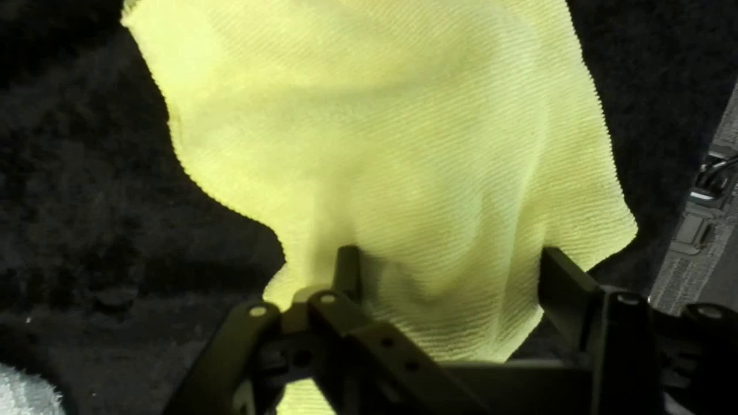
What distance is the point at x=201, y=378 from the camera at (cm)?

approximately 8.8 cm

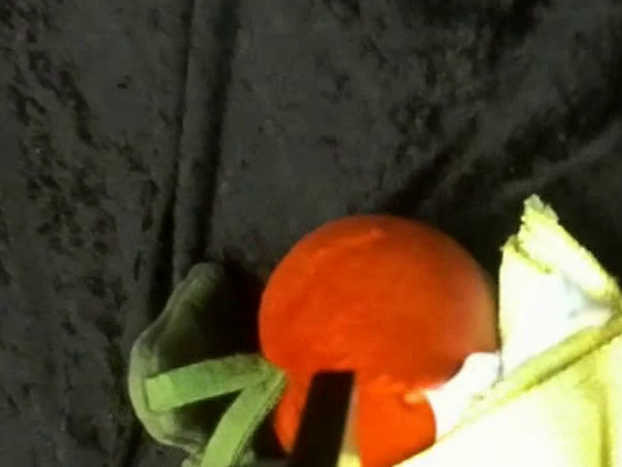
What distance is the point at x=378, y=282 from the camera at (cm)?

approximately 24.0 cm

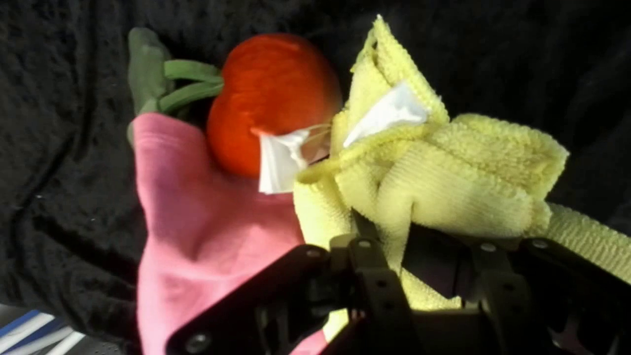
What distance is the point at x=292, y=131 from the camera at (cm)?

approximately 16.8 cm

